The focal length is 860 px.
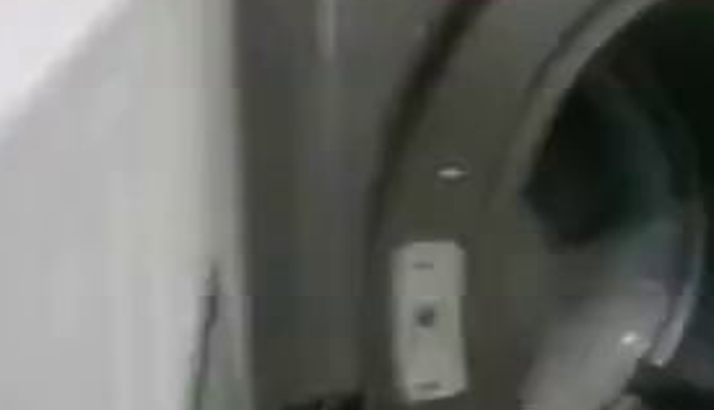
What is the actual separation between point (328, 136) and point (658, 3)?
21.6 cm

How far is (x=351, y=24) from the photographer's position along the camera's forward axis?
43.1cm

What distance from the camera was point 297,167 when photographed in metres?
0.44

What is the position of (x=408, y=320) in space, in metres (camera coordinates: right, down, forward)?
(0.029, 0.061, 0.455)

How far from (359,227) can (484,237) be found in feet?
0.23

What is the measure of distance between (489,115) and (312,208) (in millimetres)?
106

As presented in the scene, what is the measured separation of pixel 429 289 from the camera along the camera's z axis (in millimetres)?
456

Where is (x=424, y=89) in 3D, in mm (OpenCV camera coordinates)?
(36, -60, 446)

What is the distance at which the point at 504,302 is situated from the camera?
18.57 inches

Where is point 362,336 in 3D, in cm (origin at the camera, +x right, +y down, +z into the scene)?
(0.4, 6.7, 44.6)

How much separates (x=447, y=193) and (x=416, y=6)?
9.8cm

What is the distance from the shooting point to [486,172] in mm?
459

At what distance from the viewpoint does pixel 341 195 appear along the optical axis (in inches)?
17.07

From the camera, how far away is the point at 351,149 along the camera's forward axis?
433mm

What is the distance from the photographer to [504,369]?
0.47 m

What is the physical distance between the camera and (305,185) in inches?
17.27
